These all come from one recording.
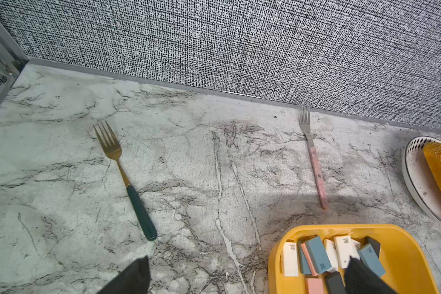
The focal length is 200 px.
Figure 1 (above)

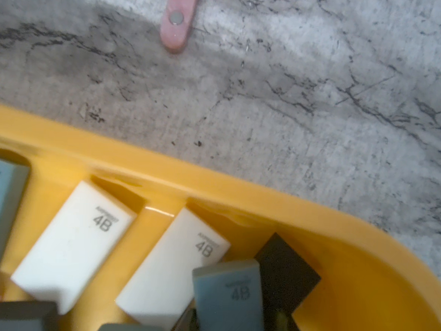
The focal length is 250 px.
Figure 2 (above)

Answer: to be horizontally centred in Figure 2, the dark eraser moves right.
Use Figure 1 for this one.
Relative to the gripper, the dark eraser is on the right.
